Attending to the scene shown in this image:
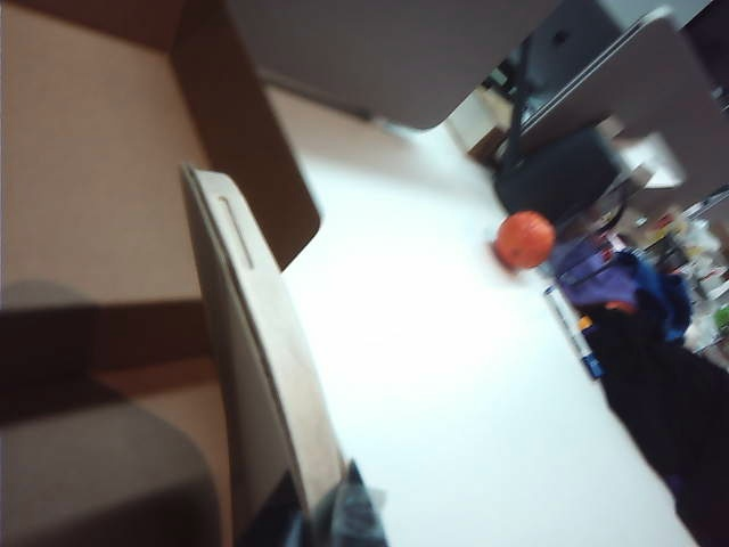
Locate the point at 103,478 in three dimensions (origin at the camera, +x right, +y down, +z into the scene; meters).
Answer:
(-0.127, 0.095, 0.244)

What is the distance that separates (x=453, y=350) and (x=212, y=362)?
27.1 cm

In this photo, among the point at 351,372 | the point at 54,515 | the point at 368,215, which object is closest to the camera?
the point at 54,515

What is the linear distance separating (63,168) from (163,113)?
8.4 cm

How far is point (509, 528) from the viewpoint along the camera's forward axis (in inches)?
16.48

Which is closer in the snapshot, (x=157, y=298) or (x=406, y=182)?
(x=157, y=298)

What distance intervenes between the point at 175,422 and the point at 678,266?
1.497 m

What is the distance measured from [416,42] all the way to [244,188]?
0.388 meters

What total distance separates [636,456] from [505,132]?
0.570 m

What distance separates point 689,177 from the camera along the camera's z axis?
135.5 cm

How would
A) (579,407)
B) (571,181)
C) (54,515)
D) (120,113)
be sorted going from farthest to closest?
(571,181), (579,407), (120,113), (54,515)

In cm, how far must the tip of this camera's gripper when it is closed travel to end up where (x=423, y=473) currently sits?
31.8

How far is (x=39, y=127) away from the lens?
10.21 inches

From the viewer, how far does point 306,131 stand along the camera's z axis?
0.584 meters

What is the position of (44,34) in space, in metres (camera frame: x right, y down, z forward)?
(-0.183, -0.134, 0.288)

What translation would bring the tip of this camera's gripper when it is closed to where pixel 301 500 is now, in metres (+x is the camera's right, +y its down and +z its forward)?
(-0.003, -0.001, -0.010)

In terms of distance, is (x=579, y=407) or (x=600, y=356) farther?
(x=600, y=356)

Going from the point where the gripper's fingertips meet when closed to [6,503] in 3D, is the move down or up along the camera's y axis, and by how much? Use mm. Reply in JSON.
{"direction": "down", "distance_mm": 57}

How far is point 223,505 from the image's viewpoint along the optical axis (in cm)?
27.4

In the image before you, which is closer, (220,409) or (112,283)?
(112,283)

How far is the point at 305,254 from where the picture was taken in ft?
1.479

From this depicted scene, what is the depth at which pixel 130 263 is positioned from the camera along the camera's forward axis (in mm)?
253

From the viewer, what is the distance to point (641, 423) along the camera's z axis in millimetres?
695

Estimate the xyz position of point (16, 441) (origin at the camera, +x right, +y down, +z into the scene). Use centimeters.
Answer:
(-15.8, 7.4, 22.8)

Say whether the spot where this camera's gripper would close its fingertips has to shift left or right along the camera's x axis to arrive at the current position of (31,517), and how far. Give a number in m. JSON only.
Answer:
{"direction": "left", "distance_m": 0.134}

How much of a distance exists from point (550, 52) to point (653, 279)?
29.55 inches

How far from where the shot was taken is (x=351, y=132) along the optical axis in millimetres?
660
